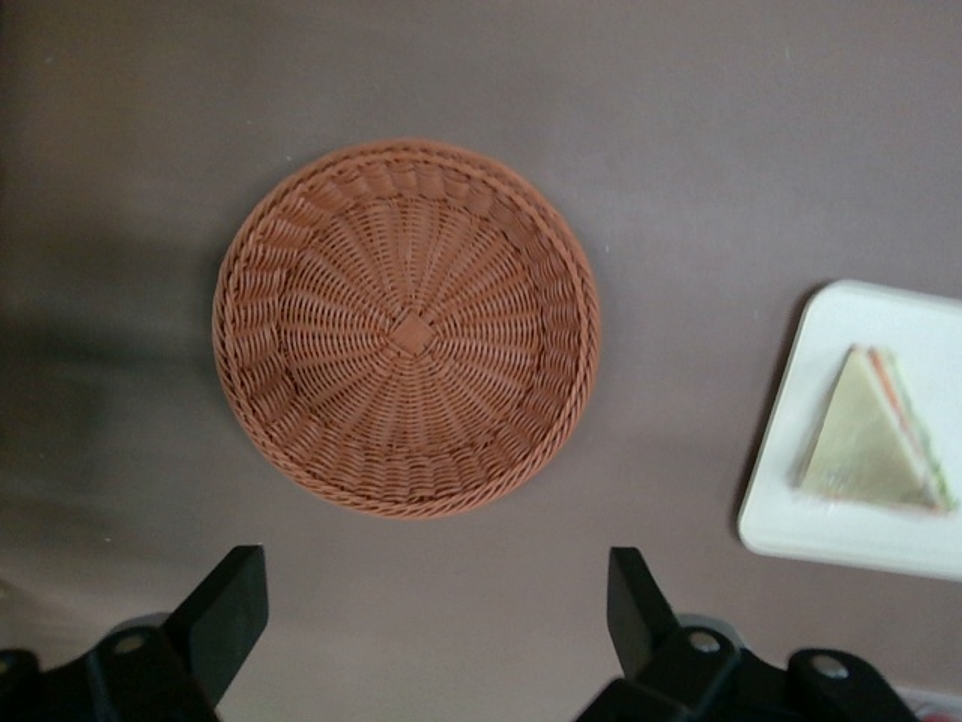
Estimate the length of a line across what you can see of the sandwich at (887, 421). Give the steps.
True size: about 14.0 cm
Edge pixels: (877, 503), (895, 362)
Size in the image = sqrt((895 - 877)^2 + (503 - 362)^2) = 142 px
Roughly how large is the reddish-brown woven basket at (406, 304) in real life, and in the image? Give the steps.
True size: about 29.2 cm
Edge pixels: (214, 328), (598, 328)
Size in the image = 598 - 214 = 384 px
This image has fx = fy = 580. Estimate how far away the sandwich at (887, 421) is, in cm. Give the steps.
Depth = focal length * true size / size in the image = 580 * 14.0 / 142 = 57.2 cm
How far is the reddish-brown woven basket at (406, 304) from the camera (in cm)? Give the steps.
Depth = focal length * true size / size in the image = 580 * 29.2 / 384 = 44.1 cm
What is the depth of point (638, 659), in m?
0.118
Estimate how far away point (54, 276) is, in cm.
46.6
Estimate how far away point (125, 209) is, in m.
0.457
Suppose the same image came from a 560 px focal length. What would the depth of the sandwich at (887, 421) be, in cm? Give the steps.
Depth = focal length * true size / size in the image = 560 * 14.0 / 142 = 55.2 cm
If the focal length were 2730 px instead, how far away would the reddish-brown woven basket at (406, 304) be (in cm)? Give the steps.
Depth = focal length * true size / size in the image = 2730 * 29.2 / 384 = 207.6 cm
